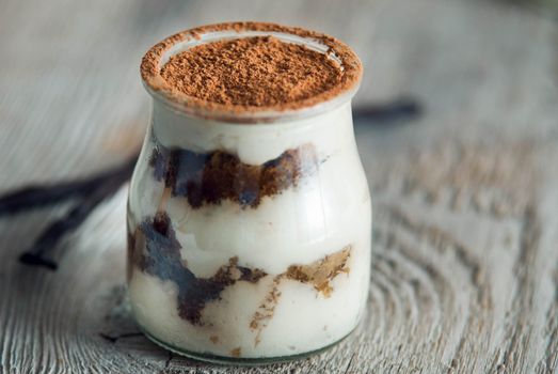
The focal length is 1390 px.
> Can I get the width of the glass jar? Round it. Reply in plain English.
0.07 m or so.
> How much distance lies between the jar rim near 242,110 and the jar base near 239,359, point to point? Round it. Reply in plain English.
Approximately 0.08 m.
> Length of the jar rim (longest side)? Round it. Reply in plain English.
That's around 0.06 m.
